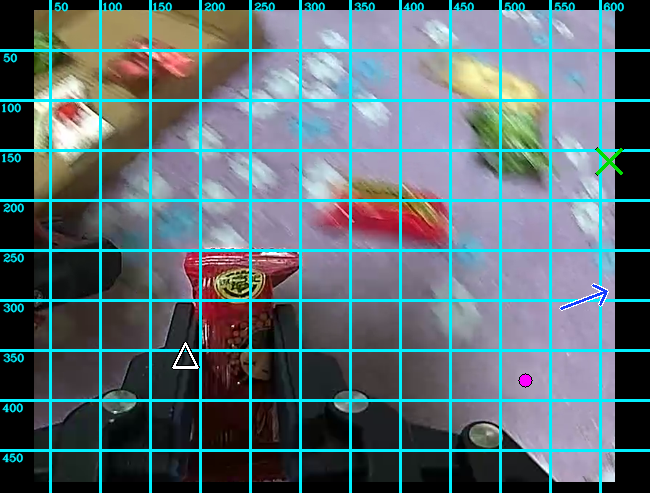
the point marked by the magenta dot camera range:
188 mm
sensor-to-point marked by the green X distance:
257 mm
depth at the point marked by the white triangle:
95 mm
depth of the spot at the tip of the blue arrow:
209 mm
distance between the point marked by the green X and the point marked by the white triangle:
291 mm
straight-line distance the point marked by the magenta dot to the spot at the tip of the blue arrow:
73 mm
